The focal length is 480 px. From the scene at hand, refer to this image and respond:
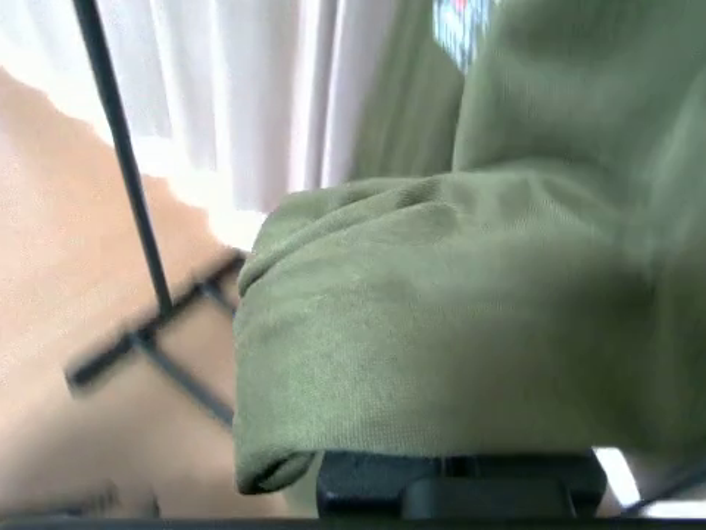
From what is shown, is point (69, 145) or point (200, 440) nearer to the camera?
point (200, 440)

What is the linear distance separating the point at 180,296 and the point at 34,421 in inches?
11.52

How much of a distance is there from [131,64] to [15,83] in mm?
643

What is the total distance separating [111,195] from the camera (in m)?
1.096

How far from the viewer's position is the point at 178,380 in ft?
2.758

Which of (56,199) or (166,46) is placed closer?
(166,46)

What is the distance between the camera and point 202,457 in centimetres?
76.8

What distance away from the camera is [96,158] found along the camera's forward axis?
1.164m

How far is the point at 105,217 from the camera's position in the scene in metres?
1.057

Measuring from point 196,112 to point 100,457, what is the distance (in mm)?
589

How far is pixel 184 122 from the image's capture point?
918 mm

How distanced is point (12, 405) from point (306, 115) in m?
0.652

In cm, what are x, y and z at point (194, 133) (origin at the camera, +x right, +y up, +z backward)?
(-29.2, 24.7, -93.0)

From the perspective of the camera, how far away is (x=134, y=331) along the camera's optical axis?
0.885m

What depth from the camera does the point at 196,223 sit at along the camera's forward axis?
106.2 centimetres

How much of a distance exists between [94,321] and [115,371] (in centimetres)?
11.6

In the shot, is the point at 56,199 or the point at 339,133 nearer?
the point at 339,133

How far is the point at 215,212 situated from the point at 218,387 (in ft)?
1.344

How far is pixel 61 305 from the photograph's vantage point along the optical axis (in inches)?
36.40

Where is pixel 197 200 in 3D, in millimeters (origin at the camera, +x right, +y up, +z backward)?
(-335, 140, -1085)

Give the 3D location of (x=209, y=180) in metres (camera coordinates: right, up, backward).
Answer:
(-0.292, 0.175, -1.025)
